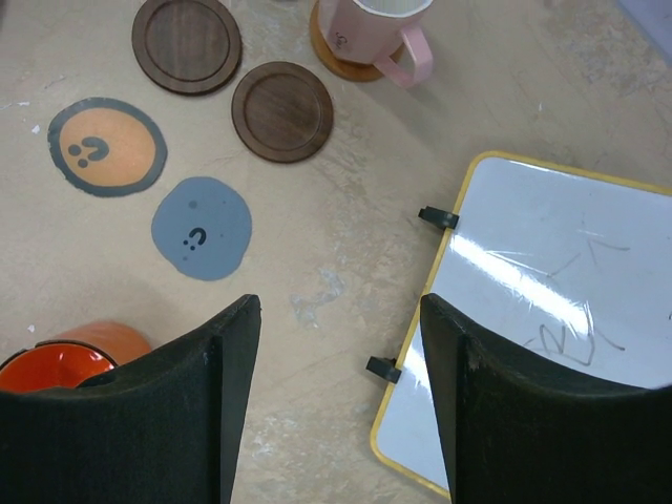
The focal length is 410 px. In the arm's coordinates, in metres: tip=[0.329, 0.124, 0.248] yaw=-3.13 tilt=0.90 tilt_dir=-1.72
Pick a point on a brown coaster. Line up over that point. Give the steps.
Brown coaster: pixel (187, 46)
Going straight down, the gripper lands at: (292, 273)
Offset right in the picture: about -0.091 m
Offset up in the picture: about 0.196 m
Picture right, in the arm's axes = (cos(yaw), sin(yaw)) = (cos(-3.13), sin(-3.13)) = (-1.000, -0.012)
Picture up, in the arm's axes = (-sin(yaw), cos(yaw)) = (0.012, -1.000)
Move = offset right * picture right + offset up * picture up = -0.091 * (-1.000, -0.012) + 0.196 * (0.012, -1.000) = (0.093, -0.195) m
Target = tip + move = (0.329, 0.124) + (0.093, -0.195) = (0.422, -0.071) m
Length of the move = sqrt(0.093^2 + (-0.195)^2) = 0.216 m
Already lined up (within 0.02 m)? 0.216 >= 0.02, so no
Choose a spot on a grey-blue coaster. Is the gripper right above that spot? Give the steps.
Grey-blue coaster: pixel (202, 225)
Going straight down, the gripper lands at: (292, 273)
Offset right in the picture: about -0.080 m
Offset up in the picture: about 0.044 m
Picture right, in the arm's axes = (cos(yaw), sin(yaw)) = (cos(-3.13), sin(-3.13)) = (-1.000, -0.012)
Picture up, in the arm's axes = (-sin(yaw), cos(yaw)) = (0.012, -1.000)
Move = offset right * picture right + offset up * picture up = -0.080 * (-1.000, -0.012) + 0.044 * (0.012, -1.000) = (0.081, -0.043) m
Target = tip + move = (0.329, 0.124) + (0.081, -0.043) = (0.410, 0.081) m
Length of the move = sqrt(0.081^2 + (-0.043)^2) = 0.092 m
Lined up (within 0.02 m)? 0.092 >= 0.02, so no
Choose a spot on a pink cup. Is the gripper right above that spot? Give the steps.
Pink cup: pixel (362, 30)
Going straight down, the gripper lands at: (292, 273)
Offset right in the picture: about 0.043 m
Offset up in the picture: about 0.177 m
Picture right, in the arm's axes = (cos(yaw), sin(yaw)) = (cos(-3.13), sin(-3.13)) = (-1.000, -0.012)
Picture up, in the arm's axes = (-sin(yaw), cos(yaw)) = (0.012, -1.000)
Move = offset right * picture right + offset up * picture up = 0.043 * (-1.000, -0.012) + 0.177 * (0.012, -1.000) = (-0.041, -0.178) m
Target = tip + move = (0.329, 0.124) + (-0.041, -0.178) = (0.288, -0.054) m
Length of the move = sqrt((-0.041)^2 + (-0.178)^2) = 0.183 m
Lined up (within 0.02 m)? 0.183 >= 0.02, so no
